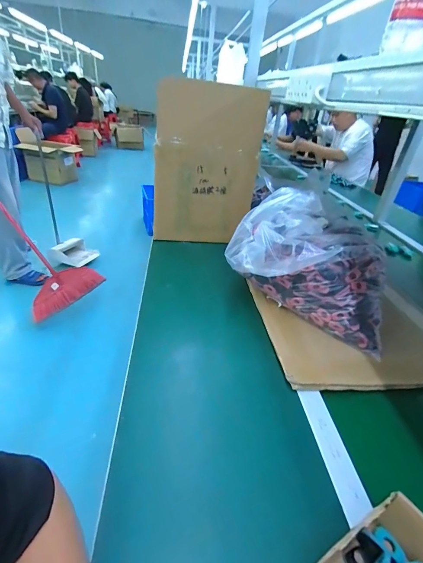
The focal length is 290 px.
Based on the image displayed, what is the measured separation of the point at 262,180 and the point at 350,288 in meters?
0.713

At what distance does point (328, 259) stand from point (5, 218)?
1955mm

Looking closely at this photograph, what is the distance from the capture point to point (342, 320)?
612 millimetres

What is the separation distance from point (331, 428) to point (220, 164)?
0.730 metres

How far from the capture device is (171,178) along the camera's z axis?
885mm

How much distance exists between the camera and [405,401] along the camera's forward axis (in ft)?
2.079

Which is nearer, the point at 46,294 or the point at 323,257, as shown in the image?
the point at 323,257

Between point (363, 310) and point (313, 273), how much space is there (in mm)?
124

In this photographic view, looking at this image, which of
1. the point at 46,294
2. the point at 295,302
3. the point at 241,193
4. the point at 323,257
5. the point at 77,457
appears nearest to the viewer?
the point at 323,257

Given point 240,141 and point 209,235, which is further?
point 209,235

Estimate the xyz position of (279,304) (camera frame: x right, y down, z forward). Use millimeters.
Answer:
(162, 54, 703)

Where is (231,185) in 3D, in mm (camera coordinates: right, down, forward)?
(62, -294, 902)

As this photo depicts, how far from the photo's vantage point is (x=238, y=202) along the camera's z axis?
0.922m

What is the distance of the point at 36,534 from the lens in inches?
10.26

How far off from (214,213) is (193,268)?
0.636 feet

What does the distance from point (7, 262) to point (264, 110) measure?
2.039 m

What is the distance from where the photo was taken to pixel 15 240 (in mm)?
1962

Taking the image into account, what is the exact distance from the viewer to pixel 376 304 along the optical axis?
624 mm

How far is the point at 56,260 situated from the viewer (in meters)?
2.199

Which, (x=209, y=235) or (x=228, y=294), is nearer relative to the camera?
(x=228, y=294)

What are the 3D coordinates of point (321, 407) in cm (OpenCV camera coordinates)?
(18.7, 21.6, 50.3)

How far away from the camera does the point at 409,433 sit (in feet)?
2.059

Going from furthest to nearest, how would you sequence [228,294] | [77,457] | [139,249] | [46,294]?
[139,249] > [46,294] > [77,457] > [228,294]
